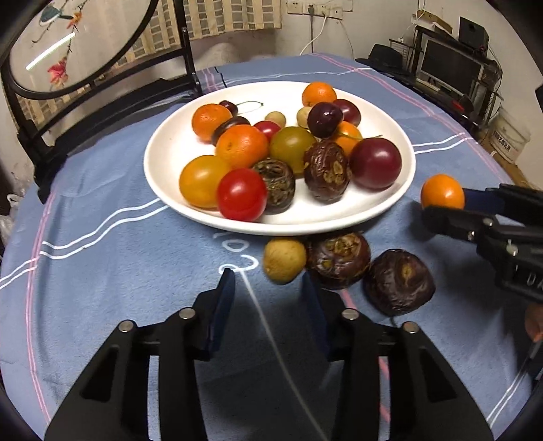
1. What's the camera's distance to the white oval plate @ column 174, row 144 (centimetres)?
19.1 cm, roughly.
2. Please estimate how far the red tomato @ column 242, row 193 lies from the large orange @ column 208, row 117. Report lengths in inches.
Straight line: 4.8 in.
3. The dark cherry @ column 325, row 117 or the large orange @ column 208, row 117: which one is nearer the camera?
Pretty sure it's the dark cherry.
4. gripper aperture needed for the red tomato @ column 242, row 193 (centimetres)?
I'd estimate 2.7 cm.
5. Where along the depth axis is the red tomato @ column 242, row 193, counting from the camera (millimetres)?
The camera is 107 mm from the red tomato @ column 242, row 193.
